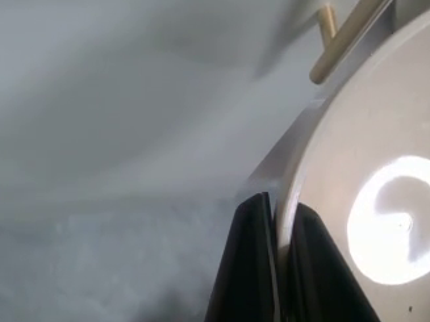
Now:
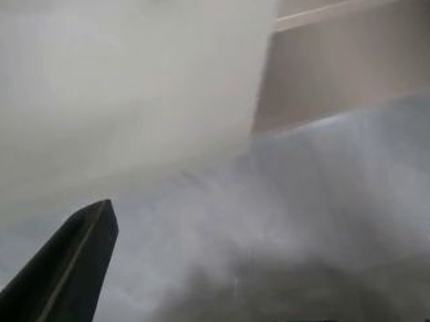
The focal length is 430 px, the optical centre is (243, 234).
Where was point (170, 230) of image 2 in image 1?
[151, 254]
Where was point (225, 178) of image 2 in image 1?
[207, 215]
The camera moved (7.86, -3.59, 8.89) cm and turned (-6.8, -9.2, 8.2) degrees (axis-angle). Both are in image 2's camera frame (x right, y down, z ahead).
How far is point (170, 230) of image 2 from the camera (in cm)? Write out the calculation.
In image 1: (151, 254)
Lens distortion: small
Without the rotation = (151, 254) rotated by (6.8, 9.2, -8.2) degrees = (221, 211)
Parallax in x = 221 - 170 = 51 px
Pixels from centre = 221 - 243 = -22 px
Depth = (focal length * move right - pixels from centre * move ahead) / parallax = (430 * 7.86 - (-22) * 8.89) / 51 = (3379.8 - (-195.58)) / 51 = 3575.38 / 51 = 70.1 cm
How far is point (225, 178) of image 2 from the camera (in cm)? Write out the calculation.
In image 1: (207, 215)
Lens distortion: small
Without the rotation = (207, 215) rotated by (6.8, 9.2, -8.2) degrees = (270, 164)
Parallax in x = 270 - 225 = 45 px
Pixels from centre = 270 - 243 = 27 px
Depth = (focal length * move right - pixels from centre * move ahead) / parallax = (430 * 7.86 - 27 * 8.89) / 45 = (3379.8 - 240.03) / 45 = 3139.77 / 45 = 69.8 cm
